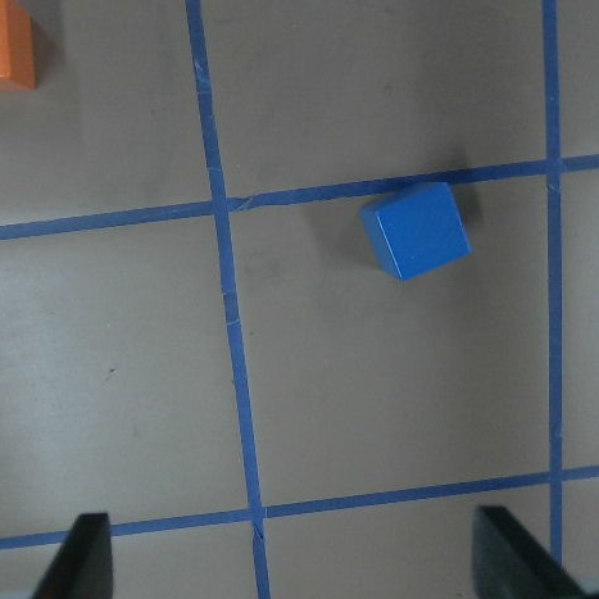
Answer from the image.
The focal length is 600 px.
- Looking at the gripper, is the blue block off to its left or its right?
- right
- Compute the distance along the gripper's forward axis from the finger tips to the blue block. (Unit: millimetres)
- 228 millimetres
